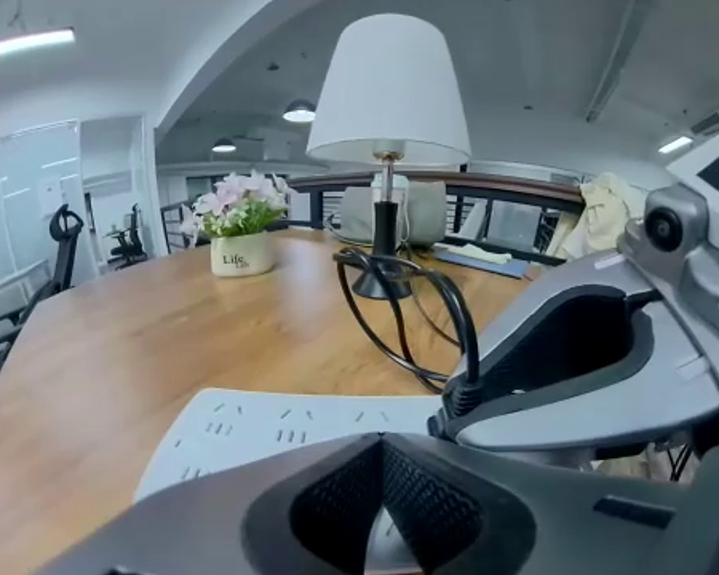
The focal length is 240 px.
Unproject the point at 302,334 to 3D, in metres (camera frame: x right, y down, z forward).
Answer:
(-0.062, 0.050, 0.255)

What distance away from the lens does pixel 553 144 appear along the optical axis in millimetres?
3468

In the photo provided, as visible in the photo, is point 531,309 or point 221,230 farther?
point 221,230

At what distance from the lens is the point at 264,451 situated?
11.2cm

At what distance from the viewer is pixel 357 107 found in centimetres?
21.7

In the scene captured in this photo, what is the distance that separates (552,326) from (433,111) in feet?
0.76

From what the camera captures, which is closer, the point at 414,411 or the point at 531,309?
the point at 531,309

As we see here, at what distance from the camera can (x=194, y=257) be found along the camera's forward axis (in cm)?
61.4

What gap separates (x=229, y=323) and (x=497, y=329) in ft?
0.95

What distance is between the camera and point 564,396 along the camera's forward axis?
0.06 m

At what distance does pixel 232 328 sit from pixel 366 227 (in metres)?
0.49

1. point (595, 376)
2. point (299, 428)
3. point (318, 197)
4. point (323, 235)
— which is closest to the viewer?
point (595, 376)

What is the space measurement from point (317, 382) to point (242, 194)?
13.48 inches

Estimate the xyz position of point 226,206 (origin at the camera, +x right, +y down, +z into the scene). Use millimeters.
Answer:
(-217, -134, 367)

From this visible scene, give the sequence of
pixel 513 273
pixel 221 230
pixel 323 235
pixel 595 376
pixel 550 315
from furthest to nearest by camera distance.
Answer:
1. pixel 323 235
2. pixel 513 273
3. pixel 221 230
4. pixel 550 315
5. pixel 595 376

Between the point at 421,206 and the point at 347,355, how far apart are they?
0.50 metres

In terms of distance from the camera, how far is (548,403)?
0.204 ft

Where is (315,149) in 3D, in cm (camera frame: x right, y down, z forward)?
(-5.1, -15.7, 25.8)

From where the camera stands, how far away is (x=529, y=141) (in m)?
3.73

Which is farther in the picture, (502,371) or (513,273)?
(513,273)

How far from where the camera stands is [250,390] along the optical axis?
0.577ft

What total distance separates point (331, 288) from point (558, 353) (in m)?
0.33

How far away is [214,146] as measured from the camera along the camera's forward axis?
4.55m
